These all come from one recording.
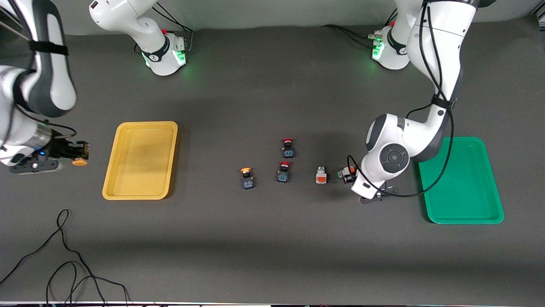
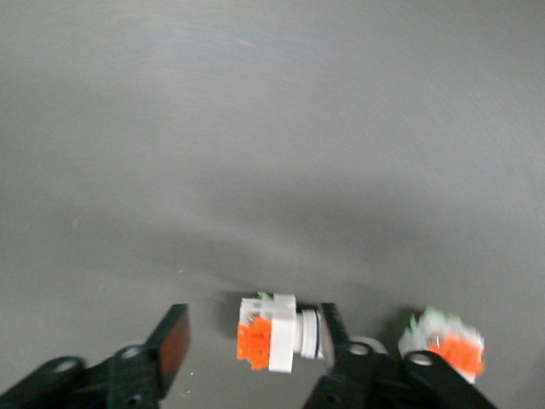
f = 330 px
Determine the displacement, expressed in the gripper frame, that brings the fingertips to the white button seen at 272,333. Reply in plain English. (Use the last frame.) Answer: Estimate: 9 mm to the right, 14 mm down and 29 mm forward.
